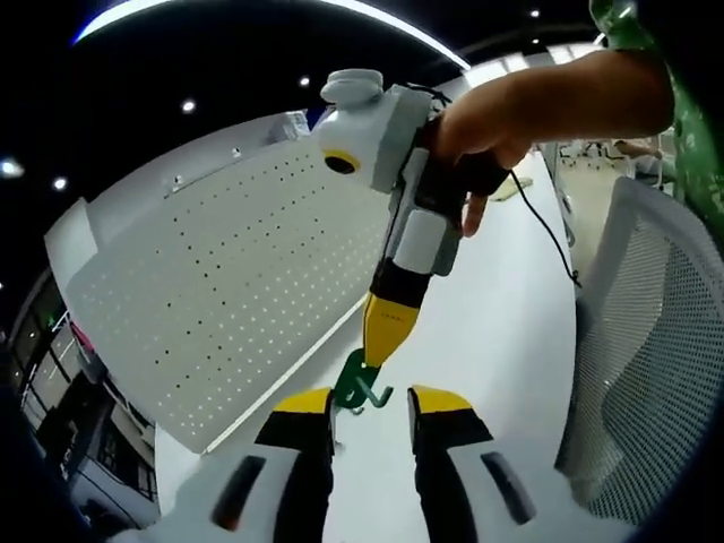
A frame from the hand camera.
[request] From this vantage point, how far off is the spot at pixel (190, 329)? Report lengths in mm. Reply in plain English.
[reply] Close to 284 millimeters.
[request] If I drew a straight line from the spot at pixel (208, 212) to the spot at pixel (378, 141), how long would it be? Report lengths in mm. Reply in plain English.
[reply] 320 millimeters
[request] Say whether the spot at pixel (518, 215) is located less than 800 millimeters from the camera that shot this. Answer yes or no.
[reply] yes
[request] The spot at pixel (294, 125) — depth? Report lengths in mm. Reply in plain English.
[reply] 2437 millimeters.
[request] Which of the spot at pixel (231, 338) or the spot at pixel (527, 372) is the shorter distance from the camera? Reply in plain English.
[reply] Closer: the spot at pixel (527, 372)
